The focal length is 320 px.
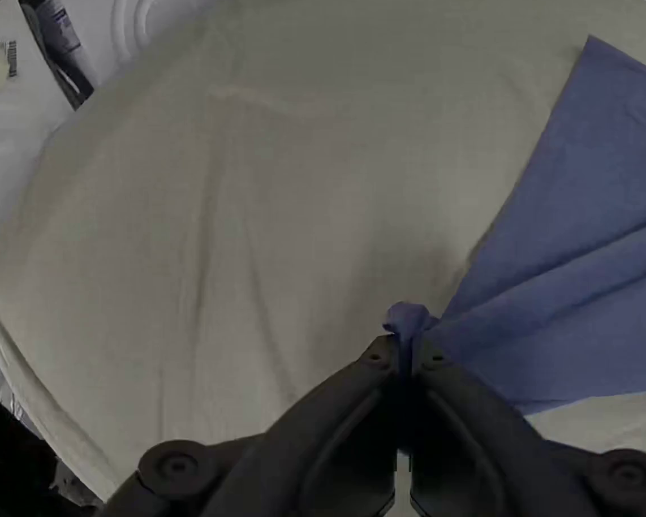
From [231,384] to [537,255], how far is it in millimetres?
192

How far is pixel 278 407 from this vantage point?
6.41 inches

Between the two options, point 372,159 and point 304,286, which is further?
point 372,159

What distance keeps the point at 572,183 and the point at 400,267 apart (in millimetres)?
140

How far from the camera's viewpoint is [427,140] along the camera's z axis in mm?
220

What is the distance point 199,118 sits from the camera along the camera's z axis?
1.021 ft

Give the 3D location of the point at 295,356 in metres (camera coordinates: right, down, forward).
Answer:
(-0.016, 0.053, 0.173)

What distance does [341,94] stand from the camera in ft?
0.892

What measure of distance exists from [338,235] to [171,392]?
0.479 ft

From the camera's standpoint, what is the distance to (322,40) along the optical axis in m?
0.348

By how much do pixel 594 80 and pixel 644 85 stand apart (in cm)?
6.9

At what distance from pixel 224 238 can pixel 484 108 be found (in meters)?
0.231

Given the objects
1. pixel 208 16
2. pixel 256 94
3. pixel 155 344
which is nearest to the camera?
pixel 155 344

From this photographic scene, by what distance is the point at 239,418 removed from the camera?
165mm

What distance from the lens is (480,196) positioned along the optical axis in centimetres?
18.6

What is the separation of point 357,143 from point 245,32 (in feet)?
1.206

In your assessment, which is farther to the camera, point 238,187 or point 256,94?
point 256,94

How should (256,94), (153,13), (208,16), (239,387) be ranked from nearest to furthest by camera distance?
(239,387) → (256,94) → (208,16) → (153,13)

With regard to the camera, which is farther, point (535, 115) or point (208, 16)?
point (208, 16)

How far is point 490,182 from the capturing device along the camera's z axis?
0.620ft

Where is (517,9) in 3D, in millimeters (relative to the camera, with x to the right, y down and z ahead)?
(285, -389, 329)

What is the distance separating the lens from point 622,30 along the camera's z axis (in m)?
0.263

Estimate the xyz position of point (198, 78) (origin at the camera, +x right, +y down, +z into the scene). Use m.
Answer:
(-0.179, -0.225, 0.368)
